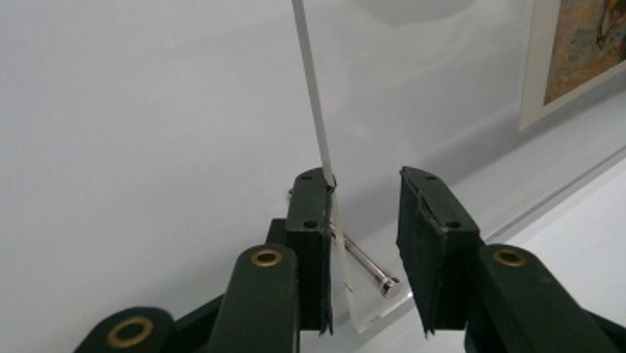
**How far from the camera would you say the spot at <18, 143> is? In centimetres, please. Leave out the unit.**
18.6

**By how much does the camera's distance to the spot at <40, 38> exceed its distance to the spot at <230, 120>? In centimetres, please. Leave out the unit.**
3.4

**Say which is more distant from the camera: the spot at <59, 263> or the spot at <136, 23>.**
spot at <136, 23>

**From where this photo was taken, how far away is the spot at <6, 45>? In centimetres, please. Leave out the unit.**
23.1

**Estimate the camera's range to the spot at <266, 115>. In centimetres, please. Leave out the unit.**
20.5

